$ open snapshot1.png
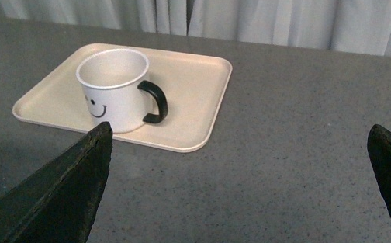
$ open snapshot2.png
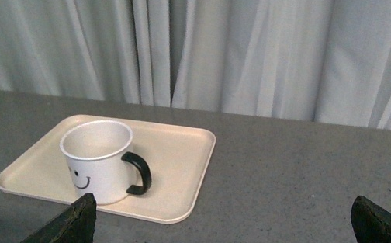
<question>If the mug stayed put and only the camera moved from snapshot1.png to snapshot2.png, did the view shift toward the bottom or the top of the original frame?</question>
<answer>the top</answer>
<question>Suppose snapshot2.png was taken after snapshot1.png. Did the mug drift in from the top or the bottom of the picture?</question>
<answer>the top</answer>
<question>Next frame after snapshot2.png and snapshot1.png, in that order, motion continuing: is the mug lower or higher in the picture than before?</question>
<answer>higher</answer>
